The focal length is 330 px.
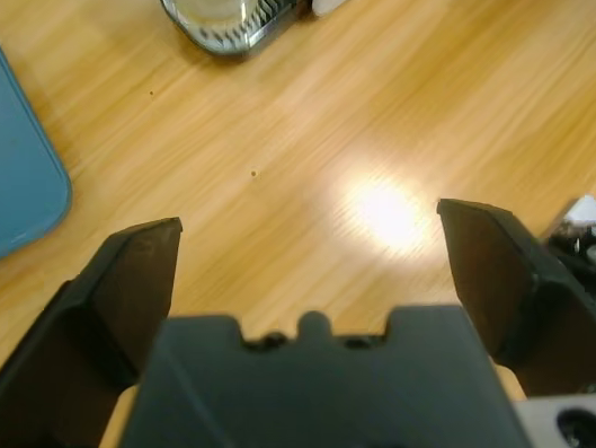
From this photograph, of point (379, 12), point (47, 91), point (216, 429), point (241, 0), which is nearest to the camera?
point (216, 429)

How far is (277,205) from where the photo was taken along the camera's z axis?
0.900 ft

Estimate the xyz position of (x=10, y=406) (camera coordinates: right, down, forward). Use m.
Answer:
(-0.049, 0.031, 0.055)

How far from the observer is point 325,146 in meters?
0.284

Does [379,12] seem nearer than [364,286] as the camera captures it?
No

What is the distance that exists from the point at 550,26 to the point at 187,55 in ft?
1.118

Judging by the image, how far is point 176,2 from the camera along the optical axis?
23.6 cm

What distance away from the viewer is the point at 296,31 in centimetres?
28.8

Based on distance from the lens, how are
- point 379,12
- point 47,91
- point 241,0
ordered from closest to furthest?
point 241,0
point 47,91
point 379,12

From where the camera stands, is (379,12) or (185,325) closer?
(185,325)

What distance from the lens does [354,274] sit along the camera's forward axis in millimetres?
278

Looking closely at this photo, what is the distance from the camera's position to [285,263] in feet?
0.890

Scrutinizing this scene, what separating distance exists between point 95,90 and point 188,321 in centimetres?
27.4

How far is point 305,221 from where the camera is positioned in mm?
276

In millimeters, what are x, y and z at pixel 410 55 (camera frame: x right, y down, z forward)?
(99, -147, 301)

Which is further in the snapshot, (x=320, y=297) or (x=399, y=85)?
(x=399, y=85)

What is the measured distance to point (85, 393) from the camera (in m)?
0.073

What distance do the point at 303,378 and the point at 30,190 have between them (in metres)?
0.287

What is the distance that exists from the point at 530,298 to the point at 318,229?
0.208 metres

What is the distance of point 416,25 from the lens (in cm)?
30.3

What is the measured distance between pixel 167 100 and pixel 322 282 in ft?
0.622

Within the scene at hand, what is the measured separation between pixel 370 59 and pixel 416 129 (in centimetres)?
7.2

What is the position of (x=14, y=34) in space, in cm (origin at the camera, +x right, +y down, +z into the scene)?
(-21.5, -14.3, 25.7)
